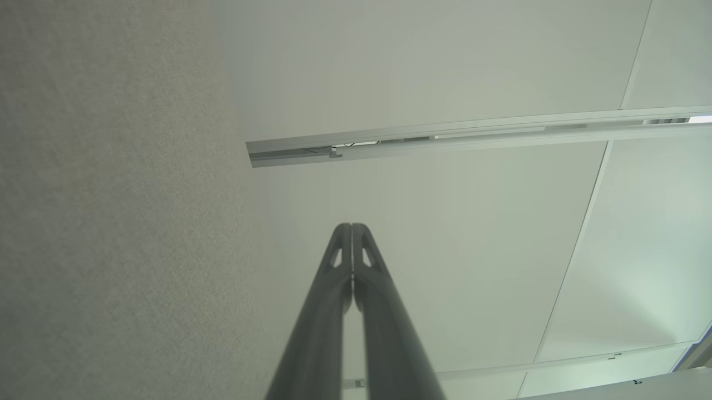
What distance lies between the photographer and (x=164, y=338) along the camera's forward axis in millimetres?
183

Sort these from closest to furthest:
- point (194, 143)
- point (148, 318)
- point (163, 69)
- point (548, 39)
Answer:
1. point (148, 318)
2. point (163, 69)
3. point (194, 143)
4. point (548, 39)

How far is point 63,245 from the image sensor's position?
123 millimetres

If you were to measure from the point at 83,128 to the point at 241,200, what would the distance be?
0.648 ft

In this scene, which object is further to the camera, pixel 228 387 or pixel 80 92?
pixel 228 387

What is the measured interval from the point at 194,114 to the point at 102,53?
0.097m

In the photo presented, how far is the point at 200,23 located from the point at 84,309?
0.932ft

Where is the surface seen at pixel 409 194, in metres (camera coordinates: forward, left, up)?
(0.700, -0.137, 0.047)

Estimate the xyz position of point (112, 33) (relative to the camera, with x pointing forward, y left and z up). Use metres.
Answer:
(0.156, 0.149, 0.111)

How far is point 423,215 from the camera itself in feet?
2.383

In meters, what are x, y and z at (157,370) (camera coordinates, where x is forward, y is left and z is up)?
(0.174, 0.132, -0.105)

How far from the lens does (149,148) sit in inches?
7.16

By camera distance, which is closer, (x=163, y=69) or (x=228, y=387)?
(x=163, y=69)

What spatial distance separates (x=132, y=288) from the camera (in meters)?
0.161

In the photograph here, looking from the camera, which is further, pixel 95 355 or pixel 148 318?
pixel 148 318

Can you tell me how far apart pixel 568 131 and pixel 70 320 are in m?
0.867

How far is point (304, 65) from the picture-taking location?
1.888 feet

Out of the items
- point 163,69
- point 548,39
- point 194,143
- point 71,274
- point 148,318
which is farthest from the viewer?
point 548,39

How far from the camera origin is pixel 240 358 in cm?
28.0

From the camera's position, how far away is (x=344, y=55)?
1.865 ft

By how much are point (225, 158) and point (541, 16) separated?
67.9 cm

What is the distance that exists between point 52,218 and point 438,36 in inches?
25.59

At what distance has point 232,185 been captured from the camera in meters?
0.311
